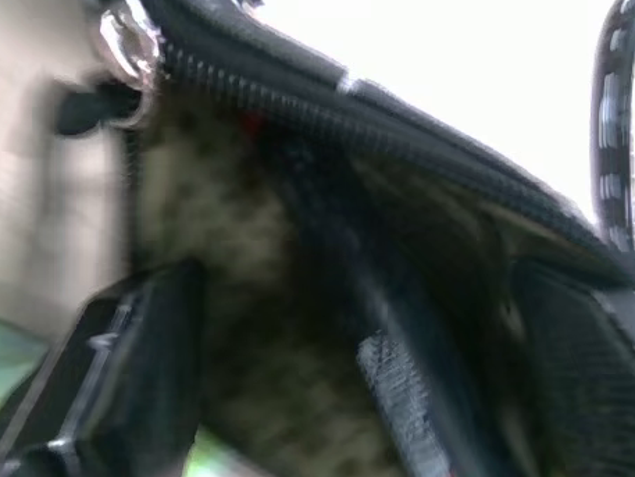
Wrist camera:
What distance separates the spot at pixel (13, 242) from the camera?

Maybe 12.9 centimetres.

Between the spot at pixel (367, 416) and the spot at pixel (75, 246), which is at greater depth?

Probably the spot at pixel (75, 246).

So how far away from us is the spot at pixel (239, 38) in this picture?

7.0 centimetres from the camera.

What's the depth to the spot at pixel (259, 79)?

Depth: 6.9 centimetres.

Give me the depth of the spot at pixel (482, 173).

Somewhere near 7.3 centimetres.

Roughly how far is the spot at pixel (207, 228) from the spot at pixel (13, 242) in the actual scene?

6.2 centimetres

